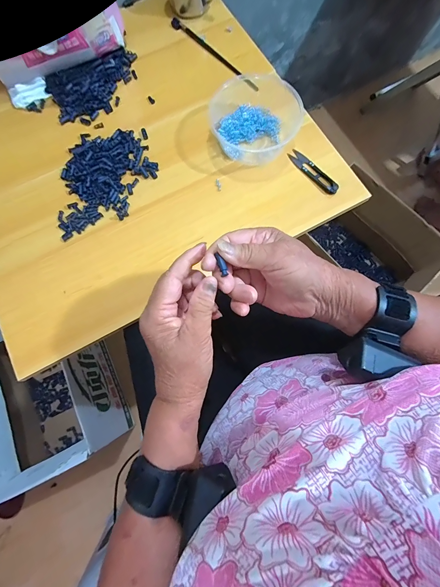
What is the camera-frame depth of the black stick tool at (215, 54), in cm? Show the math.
Edge pixels: (171, 20), (257, 91)
Real span across the line of sight ≈ 20.8 cm
Span in the image = √((257 - 171)² + (91 - 20)²) = 112 px
Focal length ≈ 270 px
Distance = focal length · real span / span in the image = 270 · 20.8 / 112 = 50.1 cm
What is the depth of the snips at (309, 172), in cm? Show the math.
Edge pixels: (290, 153), (336, 193)
Real span across the line of sight ≈ 10.0 cm
Span in the image = √((336 - 290)² + (193 - 153)²) = 61 px
Distance = focal length · real span / span in the image = 270 · 10.0 / 61 = 44.3 cm
